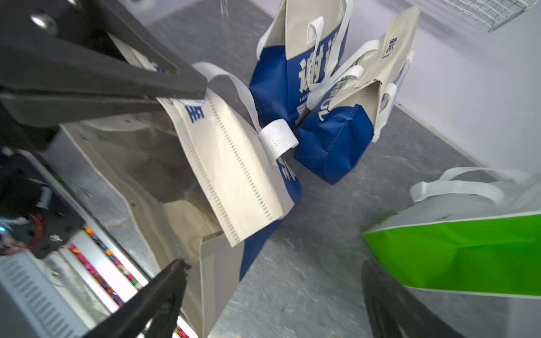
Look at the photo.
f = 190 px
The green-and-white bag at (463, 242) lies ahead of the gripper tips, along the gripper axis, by 11.5 cm.
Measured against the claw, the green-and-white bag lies right.
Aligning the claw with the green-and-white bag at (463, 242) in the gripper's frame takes 24.4 cm to the right and 10.5 cm down.
